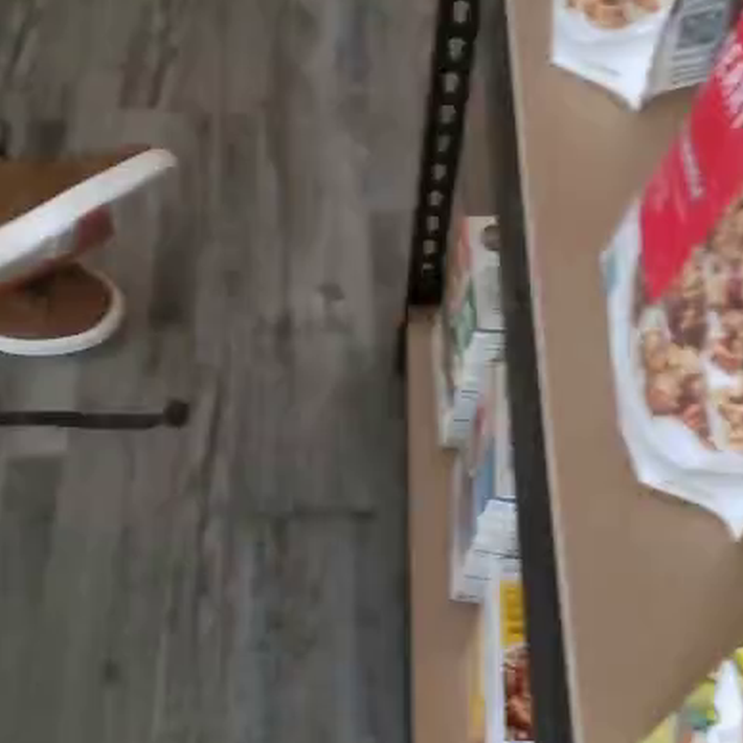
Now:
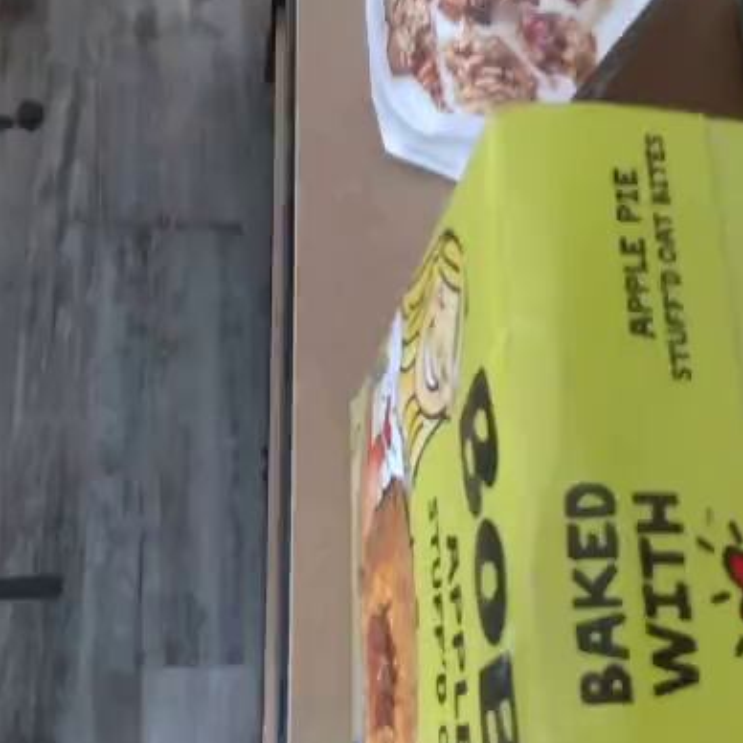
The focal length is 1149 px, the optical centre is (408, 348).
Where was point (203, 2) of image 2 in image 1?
[335, 303]
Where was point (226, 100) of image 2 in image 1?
[359, 393]
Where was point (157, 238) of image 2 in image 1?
[295, 528]
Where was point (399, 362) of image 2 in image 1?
[741, 719]
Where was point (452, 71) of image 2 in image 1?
[724, 415]
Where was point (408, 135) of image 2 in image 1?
[666, 468]
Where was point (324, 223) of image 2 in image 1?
[588, 554]
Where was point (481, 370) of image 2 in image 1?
out of view
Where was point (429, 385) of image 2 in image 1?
out of view
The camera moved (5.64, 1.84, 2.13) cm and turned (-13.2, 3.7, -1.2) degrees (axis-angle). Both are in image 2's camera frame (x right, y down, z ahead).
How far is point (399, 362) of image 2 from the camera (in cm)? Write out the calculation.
In image 1: (741, 719)
Lens distortion: small
Without the rotation = (741, 719) rotated by (13.2, -3.7, 1.2) degrees = (644, 444)
Parallax in x = 644 - 399 = 245 px
Pixels from centre = 644 - 408 = 236 px
Depth = (focal length × move right - pixels from centre × move ahead) / parallax = (1149 × 5.64 - 236 × 2.13) / 245 = (6480.36 - 502.68) / 245 = 5977.68 / 245 = 24.4 cm
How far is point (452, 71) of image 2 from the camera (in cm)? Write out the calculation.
In image 1: (724, 415)
Lens distortion: small
Without the rotation = (724, 415) rotated by (13.2, -3.7, 1.2) degrees = (650, 155)
Parallax in x = 650 - 452 = 198 px
Pixels from centre = 650 - 408 = 242 px
Depth = (focal length × move right - pixels from centre × move ahead) / parallax = (1149 × 5.64 - 242 × 2.13) / 198 = (6480.36 - 515.46) / 198 = 5964.9 / 198 = 30.1 cm
